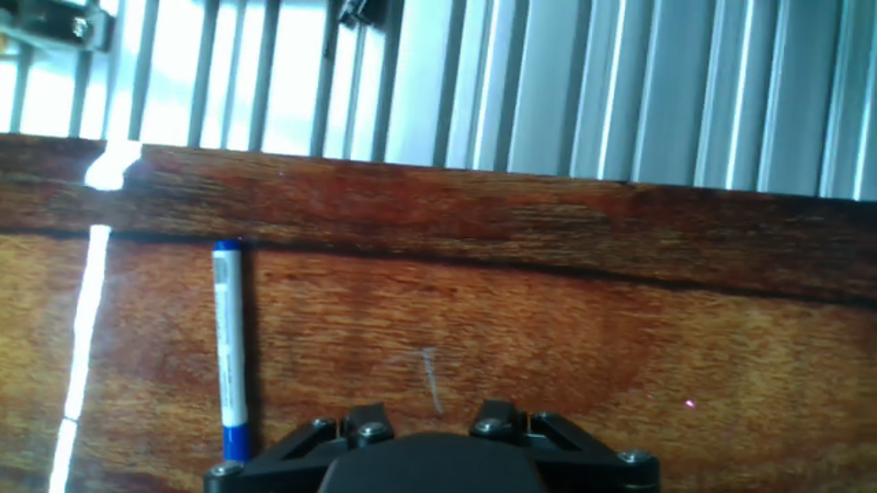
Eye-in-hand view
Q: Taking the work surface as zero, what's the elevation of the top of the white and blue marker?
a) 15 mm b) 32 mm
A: a
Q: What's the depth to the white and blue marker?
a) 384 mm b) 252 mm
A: a
